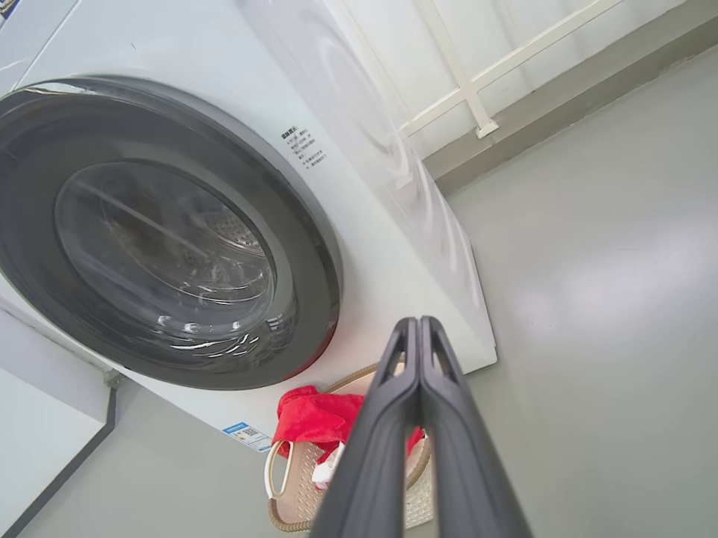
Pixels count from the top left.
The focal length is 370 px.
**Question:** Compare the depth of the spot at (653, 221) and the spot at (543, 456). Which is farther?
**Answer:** the spot at (653, 221)

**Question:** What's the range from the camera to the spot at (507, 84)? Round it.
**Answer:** 1.29 meters

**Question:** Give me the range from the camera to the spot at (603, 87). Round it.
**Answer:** 1.03 meters

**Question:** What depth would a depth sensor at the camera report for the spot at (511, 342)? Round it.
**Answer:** 0.66 meters

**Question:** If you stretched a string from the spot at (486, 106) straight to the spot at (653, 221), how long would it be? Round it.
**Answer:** 0.86 meters

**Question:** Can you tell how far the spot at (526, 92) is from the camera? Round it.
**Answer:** 1.30 meters

